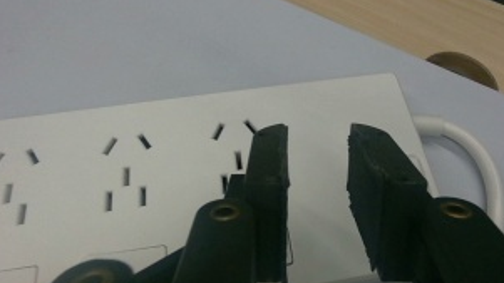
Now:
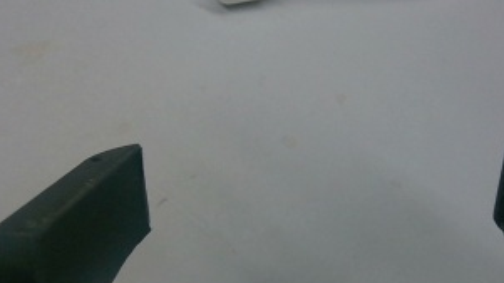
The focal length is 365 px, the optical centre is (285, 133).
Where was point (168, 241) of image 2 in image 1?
out of view
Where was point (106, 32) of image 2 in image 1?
out of view
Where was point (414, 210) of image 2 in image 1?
out of view
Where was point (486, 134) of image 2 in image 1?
out of view
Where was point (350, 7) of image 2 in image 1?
out of view
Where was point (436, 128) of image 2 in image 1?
out of view
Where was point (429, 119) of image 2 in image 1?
out of view
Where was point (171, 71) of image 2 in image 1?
out of view
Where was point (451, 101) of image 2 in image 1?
out of view
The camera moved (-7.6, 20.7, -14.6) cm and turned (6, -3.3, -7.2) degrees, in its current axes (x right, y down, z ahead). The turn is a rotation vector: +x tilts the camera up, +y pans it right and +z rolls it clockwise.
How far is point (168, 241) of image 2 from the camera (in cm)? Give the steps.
Match in image 1: out of view, so can't triangulate
Estimated depth: about 16.1 cm
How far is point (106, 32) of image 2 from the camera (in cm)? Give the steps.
Match in image 1: out of view, so can't triangulate
Estimated depth: about 23.4 cm
